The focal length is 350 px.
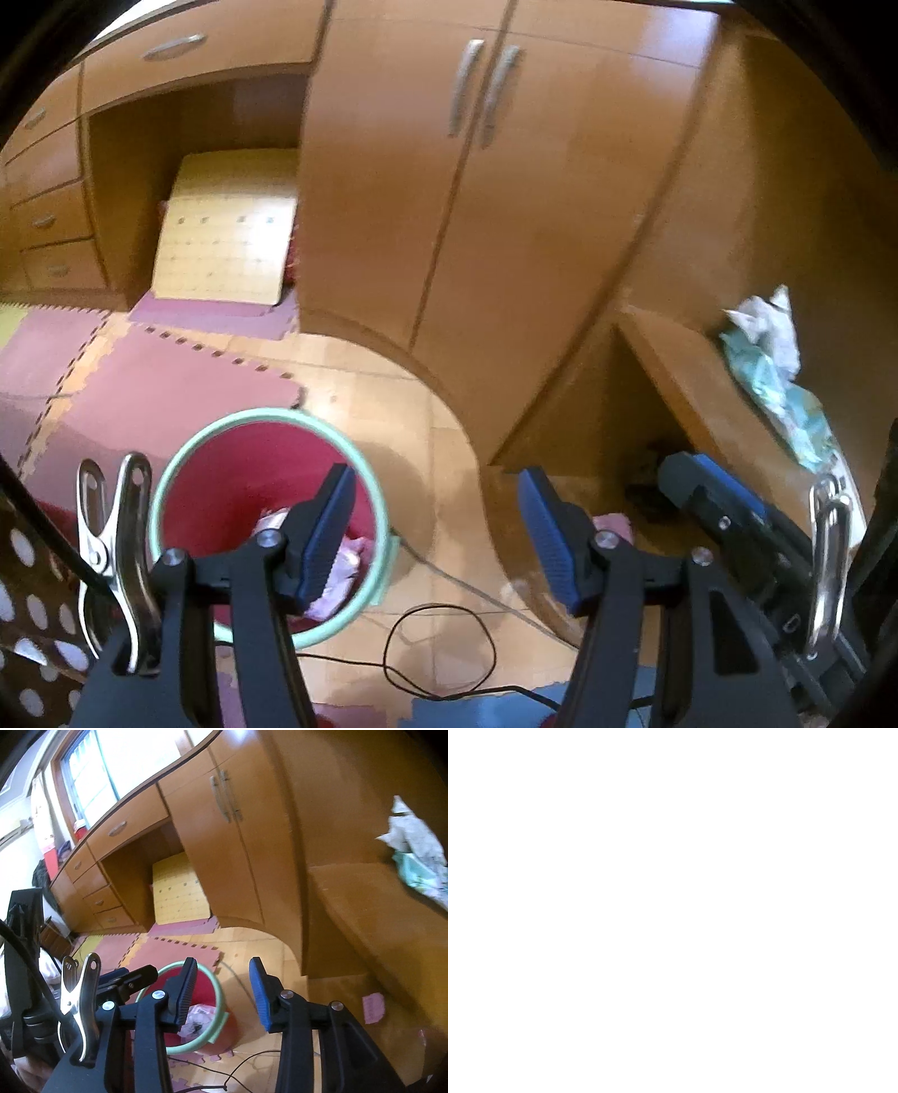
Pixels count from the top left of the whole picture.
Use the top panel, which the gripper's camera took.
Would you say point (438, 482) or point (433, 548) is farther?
point (438, 482)

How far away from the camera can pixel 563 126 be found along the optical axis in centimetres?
27.7

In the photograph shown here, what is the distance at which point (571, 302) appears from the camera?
33.5 centimetres

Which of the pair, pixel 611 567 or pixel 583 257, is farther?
pixel 583 257

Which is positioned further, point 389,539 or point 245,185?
point 245,185

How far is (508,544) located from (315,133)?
28.84 inches

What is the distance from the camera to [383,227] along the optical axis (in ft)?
1.734

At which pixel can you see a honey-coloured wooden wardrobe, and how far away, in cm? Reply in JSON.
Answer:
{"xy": [461, 185], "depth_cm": 42.5}

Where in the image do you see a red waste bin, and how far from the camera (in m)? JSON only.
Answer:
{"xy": [235, 487], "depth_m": 0.379}

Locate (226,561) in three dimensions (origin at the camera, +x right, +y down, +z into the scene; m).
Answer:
(-0.055, 0.047, 0.069)

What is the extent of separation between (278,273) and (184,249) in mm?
321

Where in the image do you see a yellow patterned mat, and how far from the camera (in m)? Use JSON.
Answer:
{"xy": [231, 235], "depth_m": 0.755}

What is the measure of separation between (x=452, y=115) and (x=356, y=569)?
59.6 centimetres

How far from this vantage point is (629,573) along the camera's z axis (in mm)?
63

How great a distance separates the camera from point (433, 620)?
450mm

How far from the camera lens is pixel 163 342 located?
2.110 ft

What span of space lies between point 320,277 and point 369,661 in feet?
2.283

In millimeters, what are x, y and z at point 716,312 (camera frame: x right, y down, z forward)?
(314, -79, 282)

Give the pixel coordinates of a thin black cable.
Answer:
[438,650]

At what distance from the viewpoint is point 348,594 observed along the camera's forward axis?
13.57 inches

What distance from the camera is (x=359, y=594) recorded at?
0.253 meters
